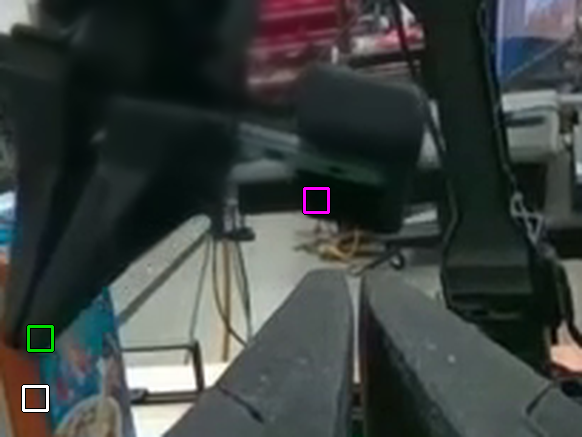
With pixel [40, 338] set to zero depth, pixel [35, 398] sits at 0.07 m.
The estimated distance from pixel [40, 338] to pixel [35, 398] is 0.08 m.
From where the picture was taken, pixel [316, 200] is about 0.30 m away.
